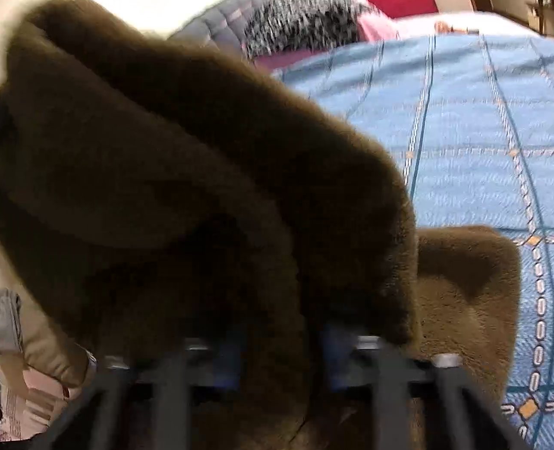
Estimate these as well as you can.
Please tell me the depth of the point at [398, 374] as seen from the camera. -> 5.7 cm
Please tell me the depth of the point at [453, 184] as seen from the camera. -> 22.1 cm
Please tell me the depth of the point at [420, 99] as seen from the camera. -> 34.7 cm
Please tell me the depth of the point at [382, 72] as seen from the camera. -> 45.0 cm
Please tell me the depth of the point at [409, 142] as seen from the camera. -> 29.4 cm
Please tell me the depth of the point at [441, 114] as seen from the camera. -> 29.9 cm
